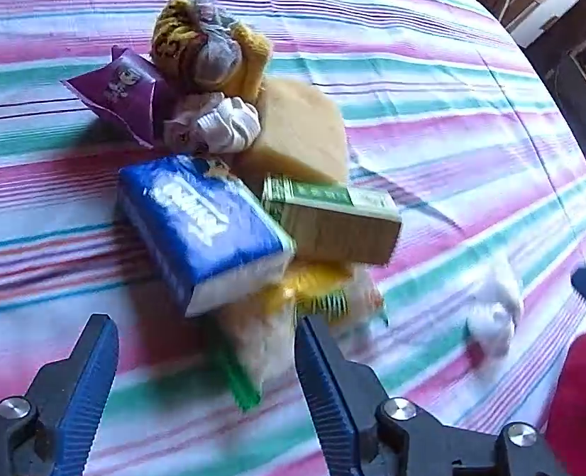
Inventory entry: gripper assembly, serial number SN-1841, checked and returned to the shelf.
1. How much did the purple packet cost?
The photo doesn't show what the purple packet cost, so I can't tell.
2. Is it the case that the spot at (562, 361) is closer to the camera than the blue tissue pack at (201, 228)?
no
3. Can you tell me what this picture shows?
A pile of small items, including a blue box, a purple packet and a tan block, sits on a colorful striped cloth, with dark gripper fingers in the foreground.
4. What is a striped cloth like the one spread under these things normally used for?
A cloth like that is normally used to cover and protect a surface such as a table.
5. What is the depth value of the point at (496, 302)?
28.0 centimeters
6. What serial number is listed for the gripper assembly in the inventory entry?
The serial number listed is SN-1841.
7. What's the camera depth reading for the green box at (333, 220)?
20.9 centimeters
8. Judging by depth only, is the yellow sponge at (297, 135) nearer to the viewer than the snack bag at (272, 323)?
no
